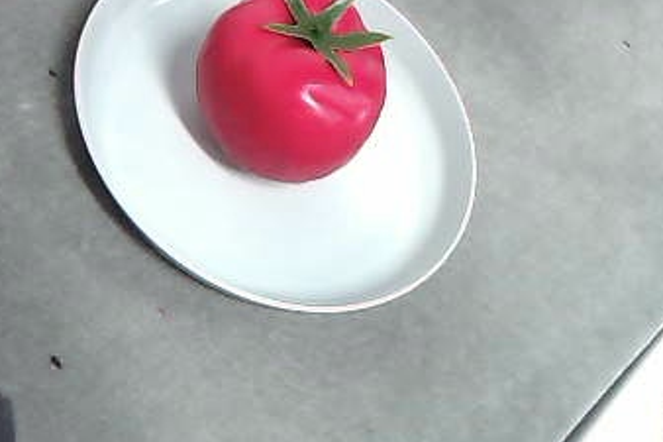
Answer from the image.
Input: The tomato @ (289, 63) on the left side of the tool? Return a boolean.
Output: true
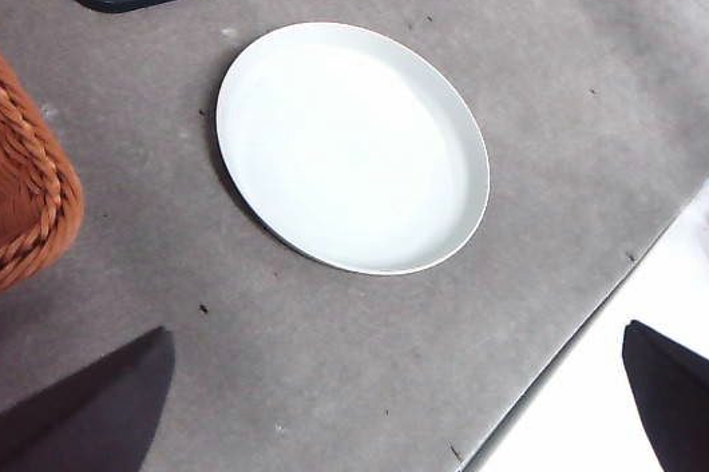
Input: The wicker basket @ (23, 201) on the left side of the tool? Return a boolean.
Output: true
